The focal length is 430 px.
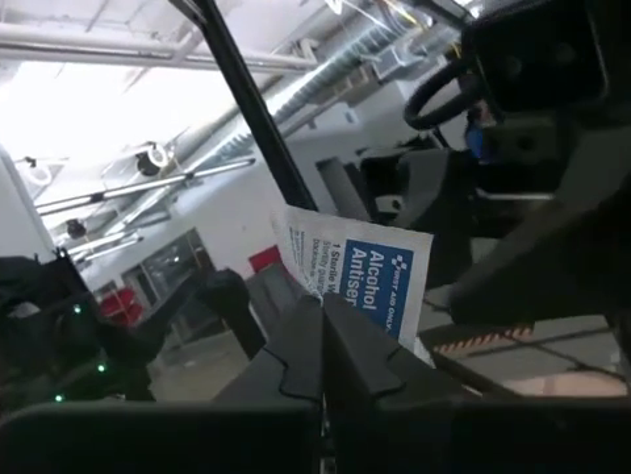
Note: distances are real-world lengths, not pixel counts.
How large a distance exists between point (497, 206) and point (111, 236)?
5486 mm

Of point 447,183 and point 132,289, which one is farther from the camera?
point 132,289

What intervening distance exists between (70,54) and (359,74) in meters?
3.554

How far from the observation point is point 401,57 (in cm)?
534.8

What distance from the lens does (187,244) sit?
5229 mm

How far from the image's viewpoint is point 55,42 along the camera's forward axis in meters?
2.526

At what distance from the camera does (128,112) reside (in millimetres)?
4072

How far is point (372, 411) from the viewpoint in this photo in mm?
64

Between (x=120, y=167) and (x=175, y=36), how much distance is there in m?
2.069

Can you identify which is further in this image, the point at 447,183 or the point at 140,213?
the point at 140,213

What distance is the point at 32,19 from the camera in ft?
8.544

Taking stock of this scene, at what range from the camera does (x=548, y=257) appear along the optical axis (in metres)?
0.127

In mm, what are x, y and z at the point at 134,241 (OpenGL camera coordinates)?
(-2248, -59, -5104)

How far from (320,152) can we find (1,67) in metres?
3.768

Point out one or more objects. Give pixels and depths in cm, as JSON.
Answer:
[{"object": "blue panel", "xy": [368, 285], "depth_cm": 12.1}]

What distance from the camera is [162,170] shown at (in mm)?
5125

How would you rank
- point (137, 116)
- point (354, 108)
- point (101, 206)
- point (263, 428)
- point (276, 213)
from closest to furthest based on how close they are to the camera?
point (263, 428), point (276, 213), point (137, 116), point (101, 206), point (354, 108)

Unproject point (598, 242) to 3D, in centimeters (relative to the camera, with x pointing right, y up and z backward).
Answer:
(8.5, -0.2, -13.5)
